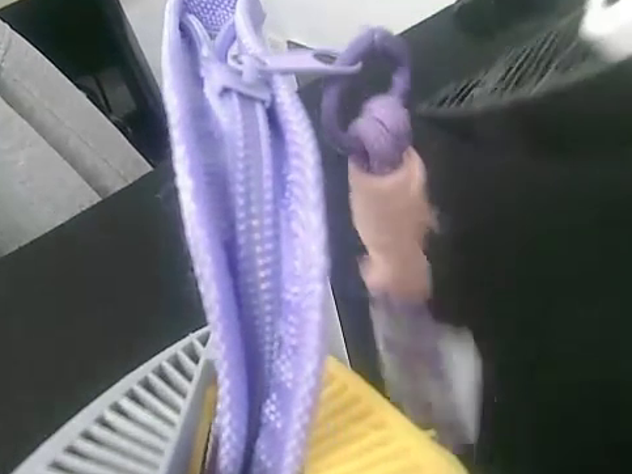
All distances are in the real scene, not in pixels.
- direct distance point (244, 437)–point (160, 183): 37.8 centimetres
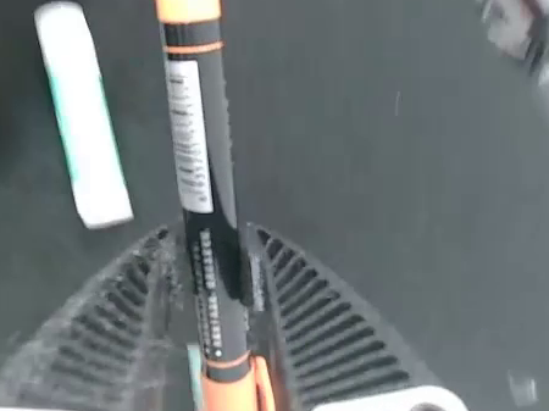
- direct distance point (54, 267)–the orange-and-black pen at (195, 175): 13.0 centimetres
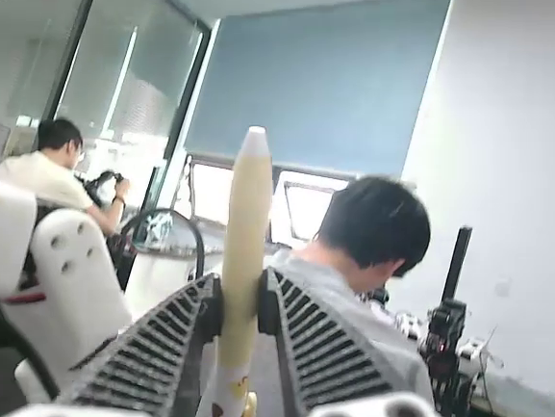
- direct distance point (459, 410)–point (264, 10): 214.0 centimetres
